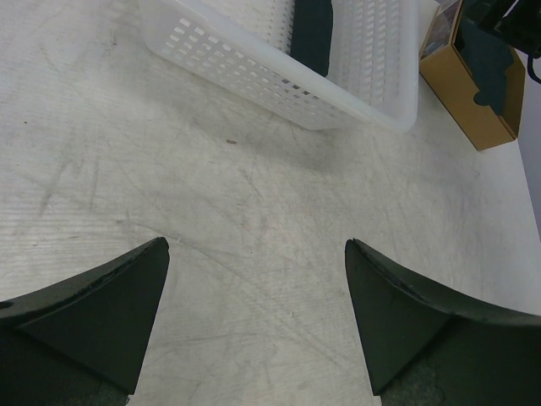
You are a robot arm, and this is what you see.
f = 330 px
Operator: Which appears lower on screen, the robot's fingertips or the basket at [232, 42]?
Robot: The robot's fingertips
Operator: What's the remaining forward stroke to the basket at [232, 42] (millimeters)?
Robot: 132 mm
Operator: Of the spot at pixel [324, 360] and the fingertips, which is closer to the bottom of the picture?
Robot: The spot at pixel [324, 360]
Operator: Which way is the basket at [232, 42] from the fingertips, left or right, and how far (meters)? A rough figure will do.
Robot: Left 0.02 m
